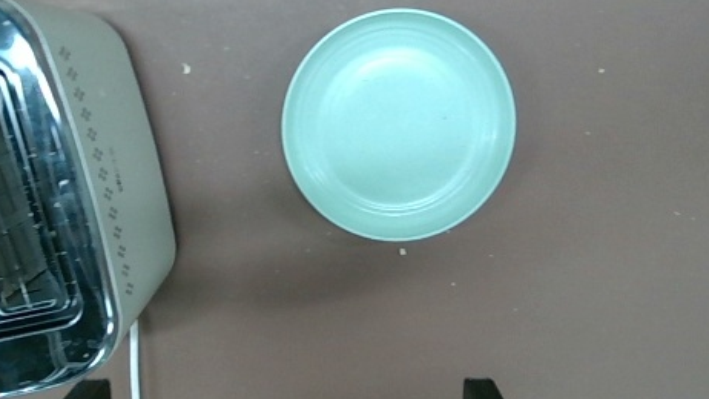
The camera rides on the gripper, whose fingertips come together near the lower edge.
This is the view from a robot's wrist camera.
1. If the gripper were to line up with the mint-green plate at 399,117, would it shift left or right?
Right.
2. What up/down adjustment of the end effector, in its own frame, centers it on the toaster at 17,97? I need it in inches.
3.4 inches up.
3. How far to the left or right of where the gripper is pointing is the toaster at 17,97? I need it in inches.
6.6 inches left.
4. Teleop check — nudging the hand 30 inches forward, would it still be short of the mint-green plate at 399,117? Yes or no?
No.
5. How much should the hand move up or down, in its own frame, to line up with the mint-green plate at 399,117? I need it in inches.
2.9 inches up.
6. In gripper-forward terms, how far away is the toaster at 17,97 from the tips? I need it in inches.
7.2 inches.
